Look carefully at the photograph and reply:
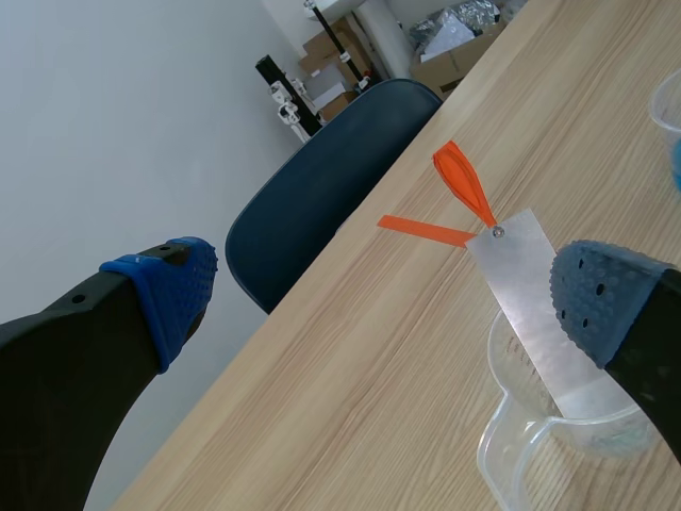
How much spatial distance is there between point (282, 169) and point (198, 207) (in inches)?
29.35

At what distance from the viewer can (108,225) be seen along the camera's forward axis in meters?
1.031

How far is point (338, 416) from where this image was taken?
0.396 meters

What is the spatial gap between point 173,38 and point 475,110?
1321 millimetres

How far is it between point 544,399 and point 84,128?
120.1 centimetres

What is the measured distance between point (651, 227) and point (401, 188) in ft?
1.010

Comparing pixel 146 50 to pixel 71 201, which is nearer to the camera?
pixel 71 201

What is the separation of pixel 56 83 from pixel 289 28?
1706mm

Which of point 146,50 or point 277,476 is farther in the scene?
point 146,50

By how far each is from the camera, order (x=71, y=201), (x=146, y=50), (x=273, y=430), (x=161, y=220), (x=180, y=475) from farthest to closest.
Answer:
(x=146, y=50)
(x=161, y=220)
(x=71, y=201)
(x=180, y=475)
(x=273, y=430)

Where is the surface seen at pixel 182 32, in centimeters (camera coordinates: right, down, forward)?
(-59.8, -85.4, 153.4)

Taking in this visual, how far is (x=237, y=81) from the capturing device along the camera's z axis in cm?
176.9

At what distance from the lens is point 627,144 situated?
0.405m

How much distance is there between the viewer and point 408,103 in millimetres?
686

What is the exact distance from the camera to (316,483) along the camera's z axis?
0.364 m

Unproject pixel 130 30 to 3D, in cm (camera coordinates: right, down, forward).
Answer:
(-67.1, -73.2, 130.0)

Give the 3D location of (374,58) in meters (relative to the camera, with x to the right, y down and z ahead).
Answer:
(0.177, -1.215, 2.466)

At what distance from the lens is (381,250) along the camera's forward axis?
0.520 meters

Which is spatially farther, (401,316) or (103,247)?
(103,247)

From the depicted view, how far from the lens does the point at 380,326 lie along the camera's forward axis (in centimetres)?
44.1

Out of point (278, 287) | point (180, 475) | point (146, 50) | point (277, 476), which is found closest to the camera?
point (277, 476)

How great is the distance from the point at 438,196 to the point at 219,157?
117.1 centimetres

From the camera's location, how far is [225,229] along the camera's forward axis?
1407 millimetres
